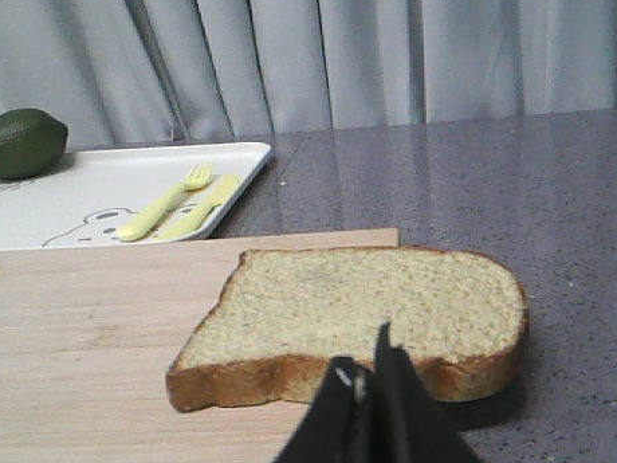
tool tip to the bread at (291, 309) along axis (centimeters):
16
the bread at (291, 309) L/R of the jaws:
left
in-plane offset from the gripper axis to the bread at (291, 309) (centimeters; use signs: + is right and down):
-3, 7
